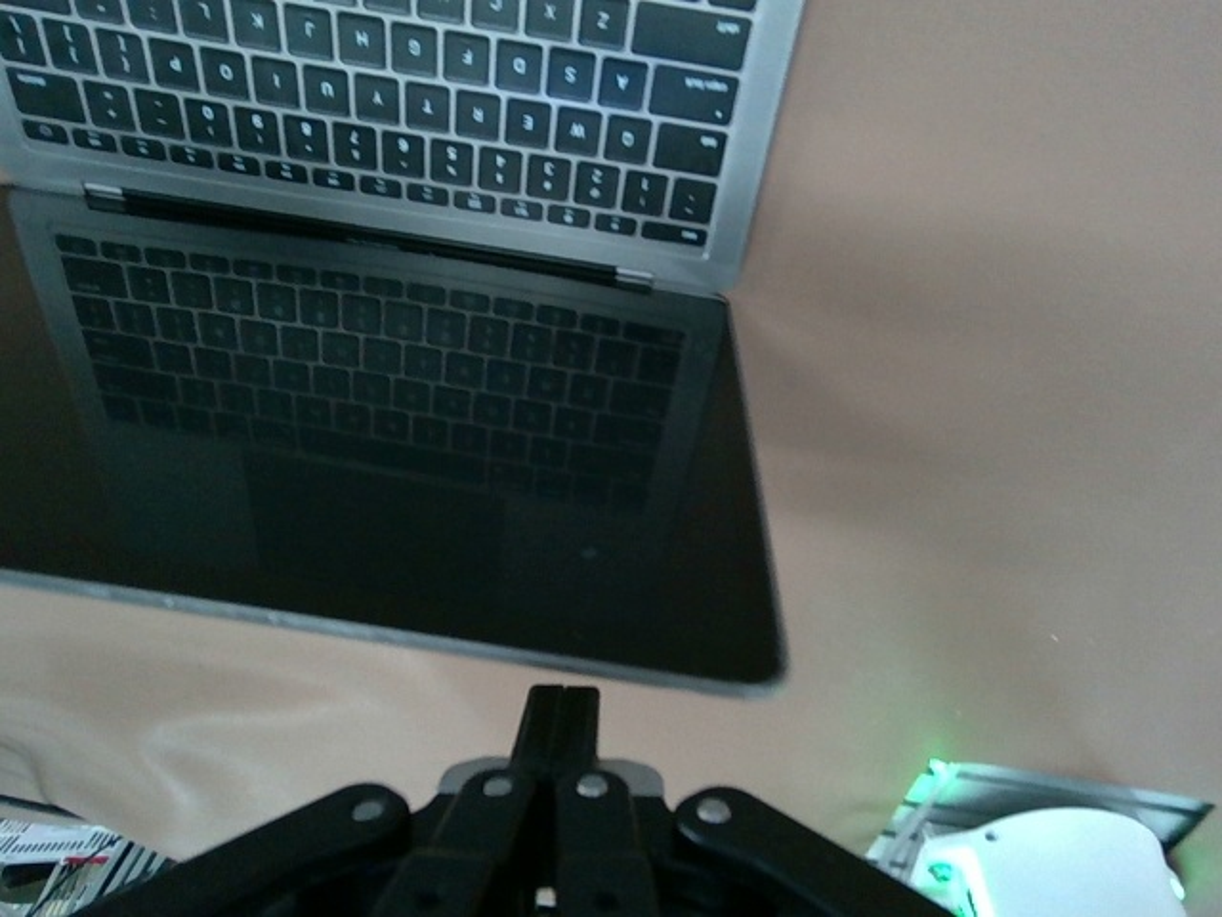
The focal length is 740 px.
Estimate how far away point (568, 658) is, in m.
0.14
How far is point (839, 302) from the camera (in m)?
0.32
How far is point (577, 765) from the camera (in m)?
0.13
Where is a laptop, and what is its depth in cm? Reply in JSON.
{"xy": [379, 266], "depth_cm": 29.0}
